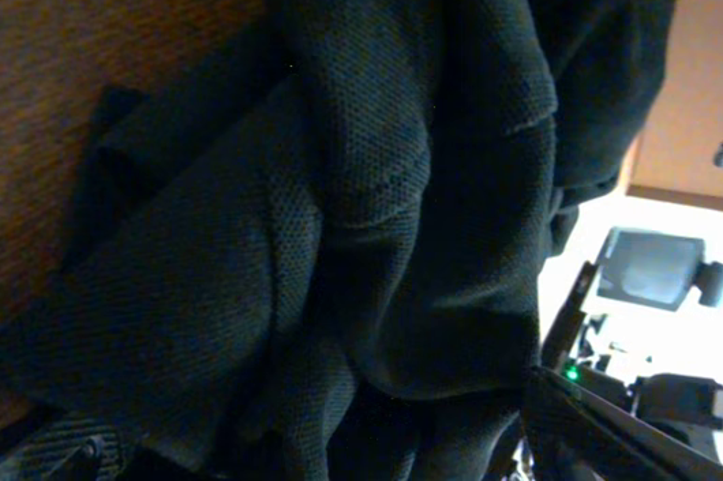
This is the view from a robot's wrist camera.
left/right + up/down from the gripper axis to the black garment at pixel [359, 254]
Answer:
Right by 0.7 cm; up by 3.4 cm.
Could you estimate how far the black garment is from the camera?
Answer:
Roughly 8.0 cm.
